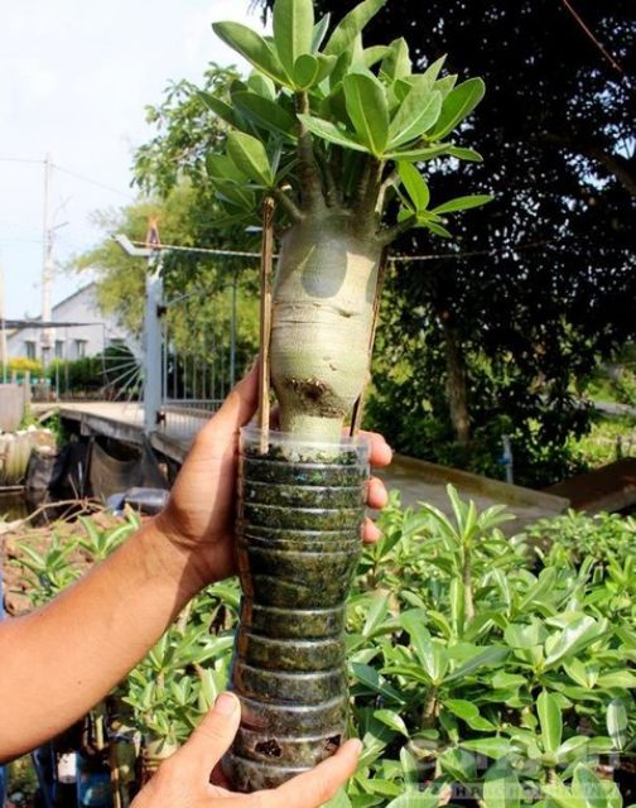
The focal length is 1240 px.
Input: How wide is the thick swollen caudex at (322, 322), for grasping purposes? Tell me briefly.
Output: Approximately 6.9 cm.
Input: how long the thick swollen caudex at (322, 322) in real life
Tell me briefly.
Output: 16.3 cm, roughly.
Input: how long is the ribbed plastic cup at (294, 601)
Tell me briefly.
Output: Probably 24.1 cm.
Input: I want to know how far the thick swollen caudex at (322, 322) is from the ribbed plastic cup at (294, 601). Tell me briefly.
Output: I get 19.8 cm.
